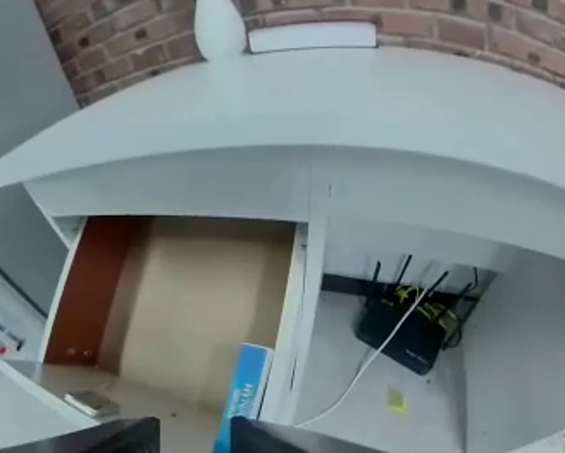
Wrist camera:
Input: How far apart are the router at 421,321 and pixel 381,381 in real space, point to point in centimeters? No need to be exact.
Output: 25
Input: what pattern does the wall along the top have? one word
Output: Brick
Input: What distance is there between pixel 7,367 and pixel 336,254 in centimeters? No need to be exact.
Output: 87
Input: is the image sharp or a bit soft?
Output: It's a bit soft, with fine details blurred.
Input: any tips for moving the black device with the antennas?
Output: Grip it by the body rather than the antennas, and watch the attached cables.
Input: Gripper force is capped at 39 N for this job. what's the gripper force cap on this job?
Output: The gripper force cap is 39 N.
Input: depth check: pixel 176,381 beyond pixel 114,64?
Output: nope
